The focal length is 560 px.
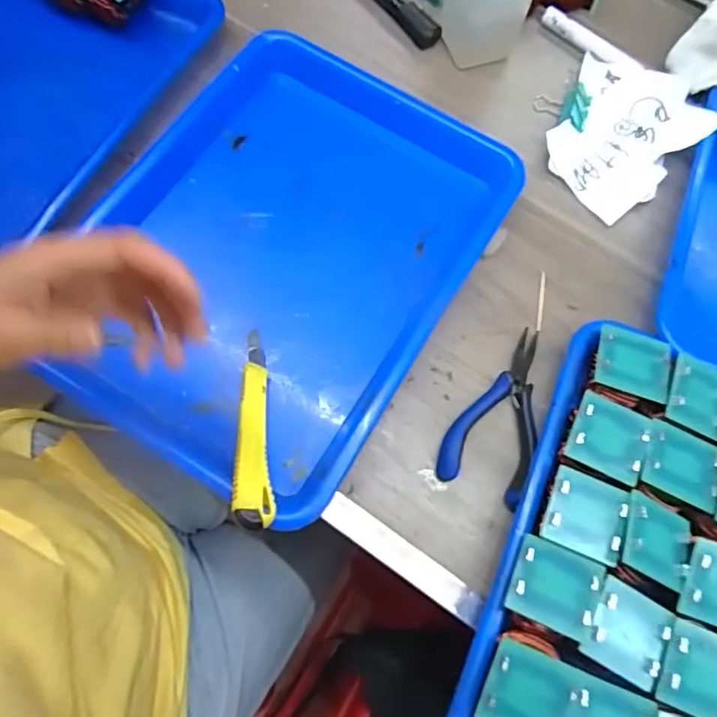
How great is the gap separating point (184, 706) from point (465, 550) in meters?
0.237

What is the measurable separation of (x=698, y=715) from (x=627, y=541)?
0.094 meters

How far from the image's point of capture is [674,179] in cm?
46.8

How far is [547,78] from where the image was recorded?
501mm

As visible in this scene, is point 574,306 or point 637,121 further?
point 637,121

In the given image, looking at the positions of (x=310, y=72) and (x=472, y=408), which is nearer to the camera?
(x=472, y=408)

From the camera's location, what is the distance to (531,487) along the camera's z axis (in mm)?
357

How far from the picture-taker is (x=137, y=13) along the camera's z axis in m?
0.492

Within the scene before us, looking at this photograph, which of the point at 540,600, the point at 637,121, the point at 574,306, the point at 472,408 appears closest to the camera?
the point at 540,600

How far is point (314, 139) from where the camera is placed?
471mm

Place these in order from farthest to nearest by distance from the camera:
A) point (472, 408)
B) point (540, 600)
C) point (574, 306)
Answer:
point (574, 306), point (472, 408), point (540, 600)

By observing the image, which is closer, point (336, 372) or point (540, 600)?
point (540, 600)

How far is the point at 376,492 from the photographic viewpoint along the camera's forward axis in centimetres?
37.9

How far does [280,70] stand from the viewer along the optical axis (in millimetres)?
478

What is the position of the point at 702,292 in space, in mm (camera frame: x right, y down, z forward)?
(265, -51, 433)

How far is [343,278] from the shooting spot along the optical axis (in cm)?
43.5

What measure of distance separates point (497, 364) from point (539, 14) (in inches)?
13.93

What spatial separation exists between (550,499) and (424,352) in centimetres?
13.6

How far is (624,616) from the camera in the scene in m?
0.314

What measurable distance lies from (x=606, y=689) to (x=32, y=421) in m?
0.454

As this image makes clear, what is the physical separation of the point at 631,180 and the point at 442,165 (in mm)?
161

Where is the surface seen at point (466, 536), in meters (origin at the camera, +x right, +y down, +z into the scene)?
(0.071, 0.117, 0.371)

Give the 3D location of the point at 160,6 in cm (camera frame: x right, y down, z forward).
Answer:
(-17.4, -30.8, 49.2)
